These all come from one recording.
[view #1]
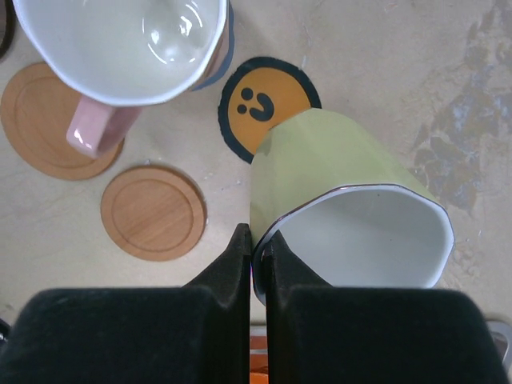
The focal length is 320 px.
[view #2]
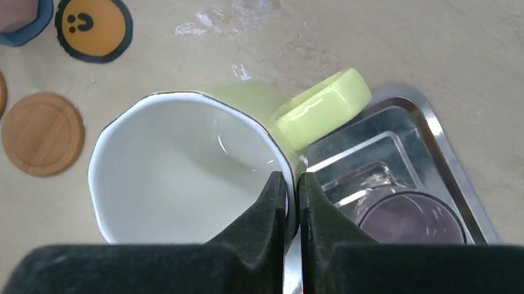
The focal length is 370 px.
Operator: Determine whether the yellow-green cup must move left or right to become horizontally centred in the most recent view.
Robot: Right
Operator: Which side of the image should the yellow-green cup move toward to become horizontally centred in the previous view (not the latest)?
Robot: Left
